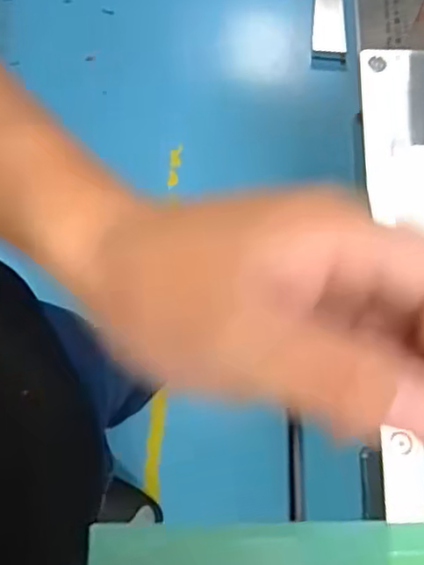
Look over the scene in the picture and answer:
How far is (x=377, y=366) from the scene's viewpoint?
0.165 meters

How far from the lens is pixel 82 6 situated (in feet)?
5.233

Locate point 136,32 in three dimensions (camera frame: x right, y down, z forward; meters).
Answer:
(-0.202, -0.675, 1.619)

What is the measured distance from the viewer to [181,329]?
165mm

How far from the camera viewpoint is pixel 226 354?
0.165 meters

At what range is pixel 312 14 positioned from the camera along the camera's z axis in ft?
5.261

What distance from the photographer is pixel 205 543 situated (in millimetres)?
279

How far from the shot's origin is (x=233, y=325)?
16.2 centimetres

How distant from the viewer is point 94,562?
0.286m

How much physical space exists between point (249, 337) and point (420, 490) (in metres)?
0.150

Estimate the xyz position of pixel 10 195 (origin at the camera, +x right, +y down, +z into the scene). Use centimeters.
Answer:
(-7.0, -3.2, 22.2)

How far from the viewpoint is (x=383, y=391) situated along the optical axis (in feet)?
0.540

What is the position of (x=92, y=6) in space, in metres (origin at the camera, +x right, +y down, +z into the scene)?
(-0.318, -0.741, 1.605)
